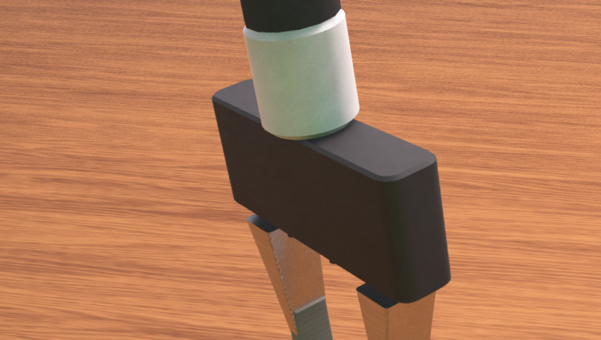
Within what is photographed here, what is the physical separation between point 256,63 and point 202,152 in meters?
1.213

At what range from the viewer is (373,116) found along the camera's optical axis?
1.765m

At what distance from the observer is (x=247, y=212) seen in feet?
4.759

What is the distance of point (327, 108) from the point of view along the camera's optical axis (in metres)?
0.427

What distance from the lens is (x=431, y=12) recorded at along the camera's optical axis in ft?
7.580

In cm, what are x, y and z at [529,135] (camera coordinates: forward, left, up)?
(169.2, -37.0, 5.5)

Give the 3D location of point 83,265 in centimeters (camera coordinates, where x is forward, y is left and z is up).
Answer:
(131.8, 27.2, -12.1)

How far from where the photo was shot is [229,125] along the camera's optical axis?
0.490 m

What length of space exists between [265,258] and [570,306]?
800 millimetres

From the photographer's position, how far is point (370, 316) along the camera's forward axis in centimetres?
44.3

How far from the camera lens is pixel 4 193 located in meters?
1.503

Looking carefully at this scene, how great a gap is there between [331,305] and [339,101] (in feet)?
2.718

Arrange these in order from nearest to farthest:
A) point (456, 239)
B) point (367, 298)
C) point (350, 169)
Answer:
point (350, 169) < point (367, 298) < point (456, 239)

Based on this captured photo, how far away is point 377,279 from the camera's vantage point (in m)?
0.423

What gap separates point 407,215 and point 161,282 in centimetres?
91.6

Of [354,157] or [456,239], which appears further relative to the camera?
[456,239]

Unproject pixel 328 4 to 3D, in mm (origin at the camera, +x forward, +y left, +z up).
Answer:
(415, -11, 65)

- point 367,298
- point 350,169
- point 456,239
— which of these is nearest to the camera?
point 350,169

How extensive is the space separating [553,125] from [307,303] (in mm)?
1281

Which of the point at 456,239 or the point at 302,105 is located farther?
the point at 456,239

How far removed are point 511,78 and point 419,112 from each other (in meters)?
0.250

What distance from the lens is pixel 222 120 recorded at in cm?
49.5
